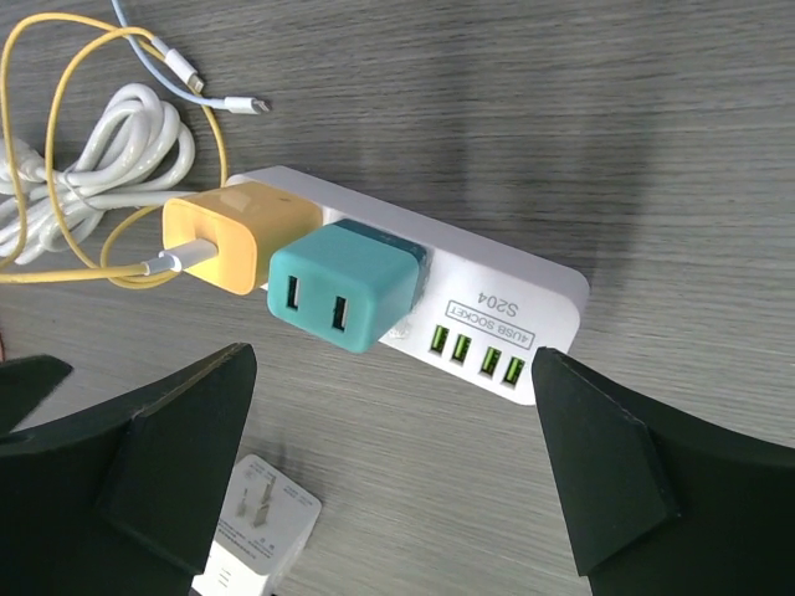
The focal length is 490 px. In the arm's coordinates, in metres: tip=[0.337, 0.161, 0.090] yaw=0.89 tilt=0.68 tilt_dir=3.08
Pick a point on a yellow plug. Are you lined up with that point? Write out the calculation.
Yellow plug: at (250, 220)
Spot straight below the gripper: (442, 310)
Offset right in the image ≈ -0.055 m
Offset up in the image ≈ 0.036 m
Image right, in the arm's axes = (cos(yaw), sin(yaw)) = (cos(0.89), sin(0.89)) = (0.629, 0.777)
Image up, in the arm's axes = (-sin(yaw), cos(yaw)) = (-0.777, 0.629)
Move = offset right * image right + offset up * image up = -0.055 * (0.629, 0.777) + 0.036 * (-0.777, 0.629) = (-0.063, -0.020) m
Goal = tip + move = (0.337, 0.161) + (-0.063, -0.020) = (0.274, 0.141) m
Distance to move = sqrt((-0.063)^2 + (-0.020)^2) = 0.066 m
Lined up (within 0.02 m)? 0.066 >= 0.02, so no
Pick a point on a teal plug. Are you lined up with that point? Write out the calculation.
Teal plug: at (343, 282)
Spot straight below the gripper: (442, 310)
Offset right in the image ≈ -0.015 m
Offset up in the image ≈ 0.021 m
Image right, in the arm's axes = (cos(yaw), sin(yaw)) = (cos(0.89), sin(0.89)) = (0.629, 0.777)
Image up, in the arm's axes = (-sin(yaw), cos(yaw)) = (-0.777, 0.629)
Move = offset right * image right + offset up * image up = -0.015 * (0.629, 0.777) + 0.021 * (-0.777, 0.629) = (-0.026, 0.002) m
Goal = tip + move = (0.337, 0.161) + (-0.026, 0.002) = (0.311, 0.163) m
Distance to move = sqrt((-0.026)^2 + 0.002^2) = 0.026 m
Lined up (within 0.02 m)? 0.026 >= 0.02, so no
